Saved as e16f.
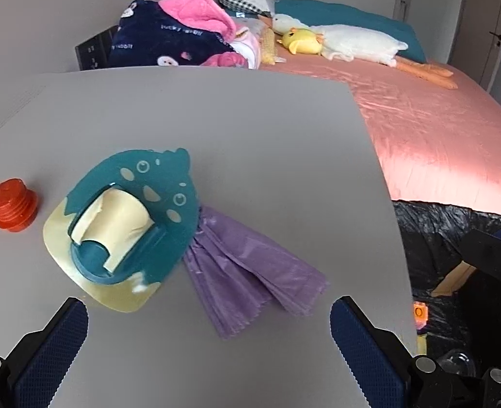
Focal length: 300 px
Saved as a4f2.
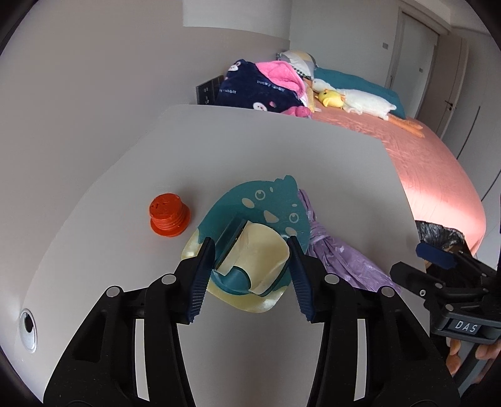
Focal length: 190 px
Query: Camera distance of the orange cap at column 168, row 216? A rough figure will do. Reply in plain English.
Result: I'd say 0.17 meters.
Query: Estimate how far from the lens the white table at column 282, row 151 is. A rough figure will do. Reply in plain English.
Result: Approximately 0.30 meters.
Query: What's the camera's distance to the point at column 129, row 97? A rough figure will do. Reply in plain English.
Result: The point at column 129, row 97 sits about 0.25 meters away.
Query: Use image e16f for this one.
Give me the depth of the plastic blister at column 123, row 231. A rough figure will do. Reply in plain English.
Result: The depth is 0.13 meters.
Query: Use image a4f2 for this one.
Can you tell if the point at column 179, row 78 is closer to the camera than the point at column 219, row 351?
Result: No.
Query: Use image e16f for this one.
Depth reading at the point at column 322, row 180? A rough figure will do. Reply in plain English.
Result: It's about 0.26 meters away.
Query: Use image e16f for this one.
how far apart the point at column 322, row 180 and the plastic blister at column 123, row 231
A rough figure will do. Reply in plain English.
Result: ~0.18 meters
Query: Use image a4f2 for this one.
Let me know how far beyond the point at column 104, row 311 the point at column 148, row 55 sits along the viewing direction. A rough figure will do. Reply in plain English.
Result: It's 0.20 meters deeper.
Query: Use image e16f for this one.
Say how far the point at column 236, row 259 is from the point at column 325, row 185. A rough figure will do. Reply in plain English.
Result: It comes to 0.12 meters.
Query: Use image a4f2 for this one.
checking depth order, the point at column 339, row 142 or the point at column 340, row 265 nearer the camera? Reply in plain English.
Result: The point at column 340, row 265 is nearer the lens.
